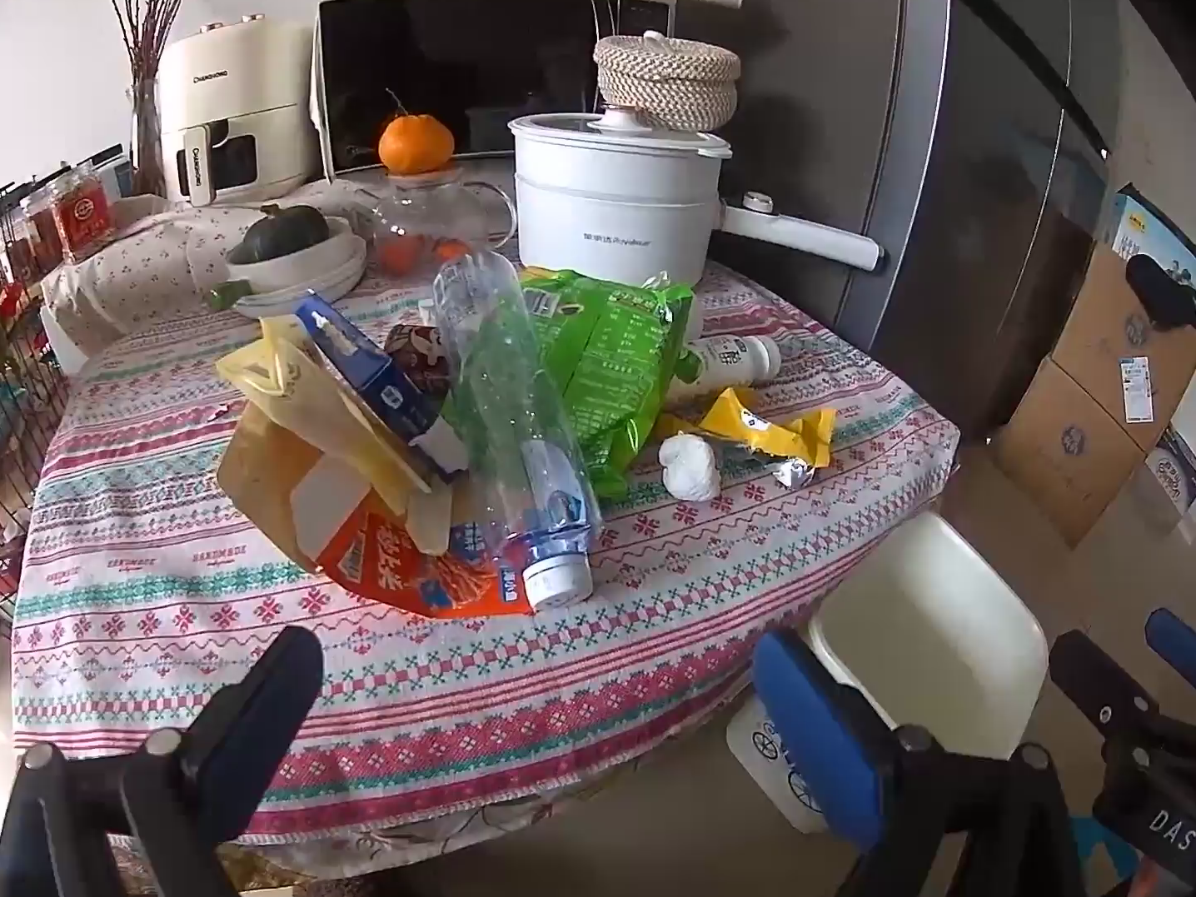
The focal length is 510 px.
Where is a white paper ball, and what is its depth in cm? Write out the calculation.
Pixel: (688, 467)
Edges: (684, 433), (694, 501)
Apparent span = sqrt((694 - 684)^2 + (501 - 433)^2) = 69 px
Actual span: about 4.4 cm
Distance = focal length * actual span / apparent span = 510 * 4.4 / 69 = 32.5 cm
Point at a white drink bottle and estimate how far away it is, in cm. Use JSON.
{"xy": [734, 359], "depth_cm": 36.9}
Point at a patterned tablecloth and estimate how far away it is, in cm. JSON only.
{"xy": [167, 596], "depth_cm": 24.8}
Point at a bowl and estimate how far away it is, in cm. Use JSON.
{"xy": [301, 263], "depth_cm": 44.8}
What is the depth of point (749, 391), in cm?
37.1
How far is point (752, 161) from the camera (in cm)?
64.0
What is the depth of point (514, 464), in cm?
25.4
